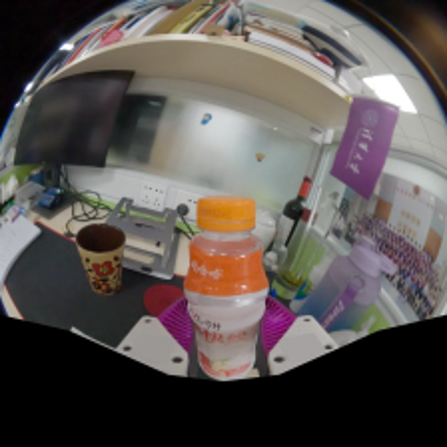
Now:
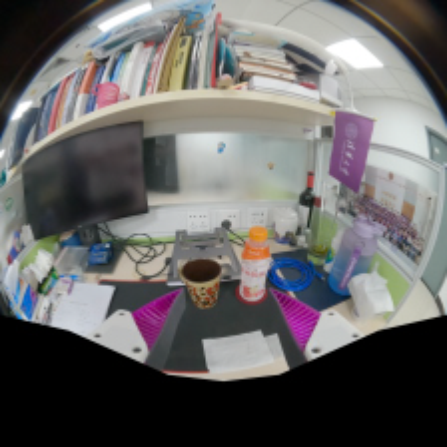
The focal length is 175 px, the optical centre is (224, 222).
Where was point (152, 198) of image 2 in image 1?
[116, 156]
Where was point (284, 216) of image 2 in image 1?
[257, 220]
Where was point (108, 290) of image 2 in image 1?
[34, 231]
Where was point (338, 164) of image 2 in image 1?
[346, 158]
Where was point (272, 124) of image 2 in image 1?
[275, 110]
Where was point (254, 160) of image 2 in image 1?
[241, 144]
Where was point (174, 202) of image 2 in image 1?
[136, 167]
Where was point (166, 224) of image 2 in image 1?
[119, 189]
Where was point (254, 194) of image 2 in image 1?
[229, 185]
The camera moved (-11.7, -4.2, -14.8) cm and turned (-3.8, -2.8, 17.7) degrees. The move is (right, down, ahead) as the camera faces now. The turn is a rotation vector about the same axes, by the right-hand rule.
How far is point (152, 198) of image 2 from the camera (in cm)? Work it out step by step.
In image 1: (116, 156)
Lens distortion: too large to triangulate
Depth: about 62.2 cm
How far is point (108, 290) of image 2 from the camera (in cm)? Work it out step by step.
In image 1: (34, 231)
Lens distortion: too large to triangulate
Depth: about 39.8 cm
